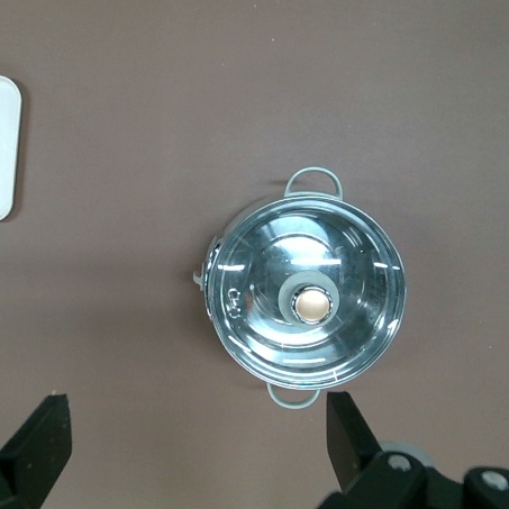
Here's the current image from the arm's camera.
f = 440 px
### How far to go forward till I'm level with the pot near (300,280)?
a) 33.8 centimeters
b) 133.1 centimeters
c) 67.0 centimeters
a

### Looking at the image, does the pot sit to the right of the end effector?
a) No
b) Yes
b

